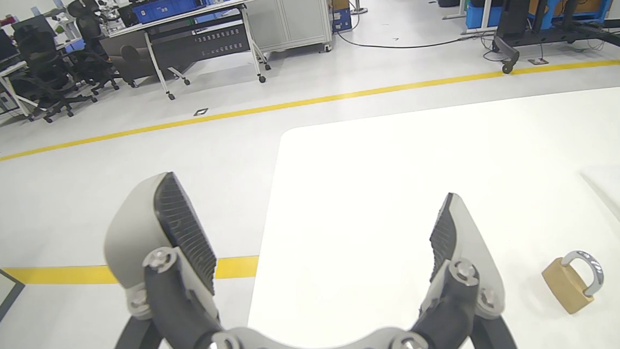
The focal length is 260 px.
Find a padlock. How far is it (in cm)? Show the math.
Pixel: (563, 281)
Opposite edges: (561, 257), (592, 300)
Apparent size = sqrt((592 - 561)**2 + (300 - 257)**2) = 53 px
True size ~ 4.5 cm
Depth = focal length * true size / apparent size = 260 * 4.5 / 53 = 22.1 cm
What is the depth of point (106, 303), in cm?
112.5
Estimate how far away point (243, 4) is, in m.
2.506
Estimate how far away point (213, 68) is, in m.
3.330
